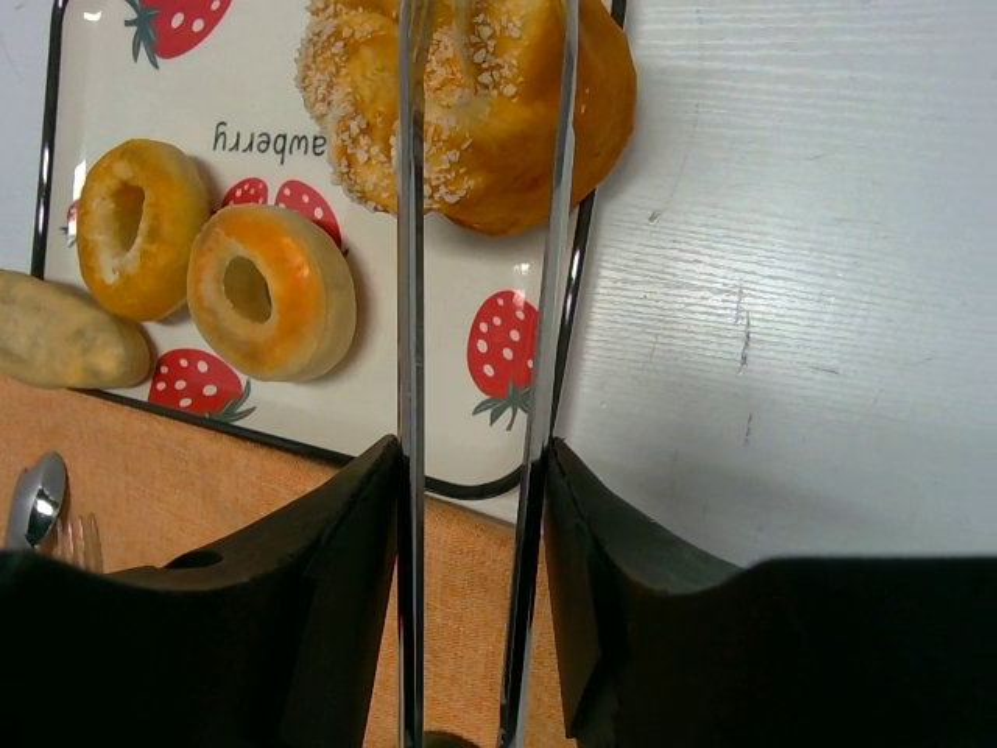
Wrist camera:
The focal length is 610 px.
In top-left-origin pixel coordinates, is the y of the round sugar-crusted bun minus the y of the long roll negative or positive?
Negative.
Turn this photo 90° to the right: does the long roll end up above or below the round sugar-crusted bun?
Above.
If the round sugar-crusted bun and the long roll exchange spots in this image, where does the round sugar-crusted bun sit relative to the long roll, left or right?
Left.
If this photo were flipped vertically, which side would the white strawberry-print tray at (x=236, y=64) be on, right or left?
Left.
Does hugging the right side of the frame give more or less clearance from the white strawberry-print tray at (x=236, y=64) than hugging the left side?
More.
